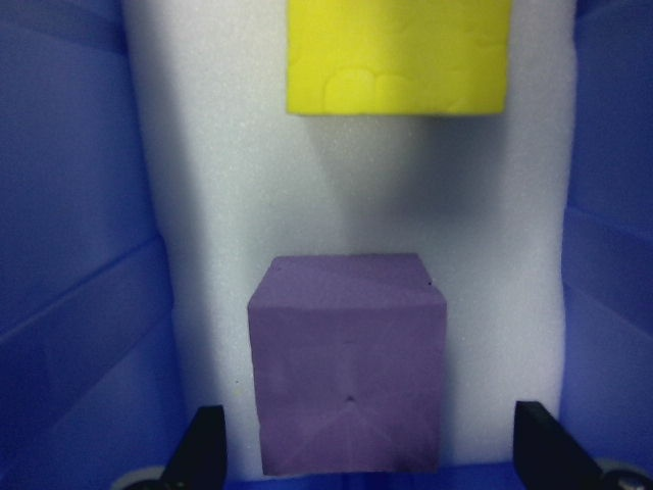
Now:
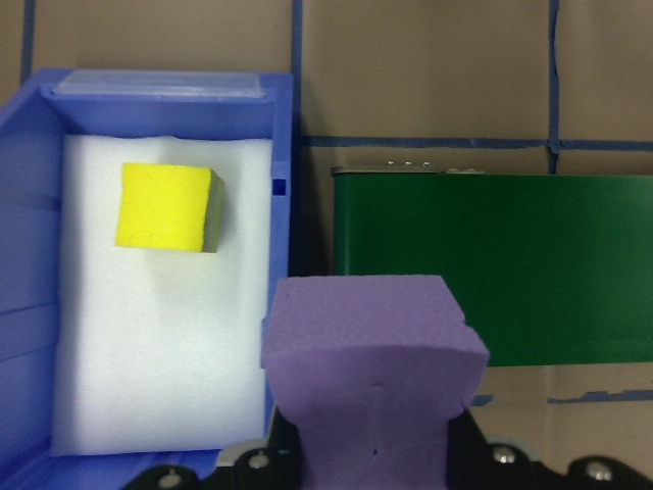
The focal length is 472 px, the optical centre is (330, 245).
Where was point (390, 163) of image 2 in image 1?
out of view
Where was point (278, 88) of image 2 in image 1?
out of view
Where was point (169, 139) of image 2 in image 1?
out of view
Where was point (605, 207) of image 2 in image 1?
out of view
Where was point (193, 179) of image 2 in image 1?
out of view
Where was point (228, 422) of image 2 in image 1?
[485, 417]
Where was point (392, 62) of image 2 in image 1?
out of view
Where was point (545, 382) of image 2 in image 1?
out of view
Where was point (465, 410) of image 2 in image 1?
on the gripper
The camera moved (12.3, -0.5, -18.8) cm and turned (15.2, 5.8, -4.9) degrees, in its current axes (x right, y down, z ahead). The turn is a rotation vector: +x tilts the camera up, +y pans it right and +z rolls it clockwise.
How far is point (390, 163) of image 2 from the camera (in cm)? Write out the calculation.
Same point in image 1: out of view, so can't triangulate
Depth by eye ≈ 42.7 cm
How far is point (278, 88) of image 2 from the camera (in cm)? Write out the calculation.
Same point in image 1: out of view, so can't triangulate
Depth by eye ≈ 35.8 cm
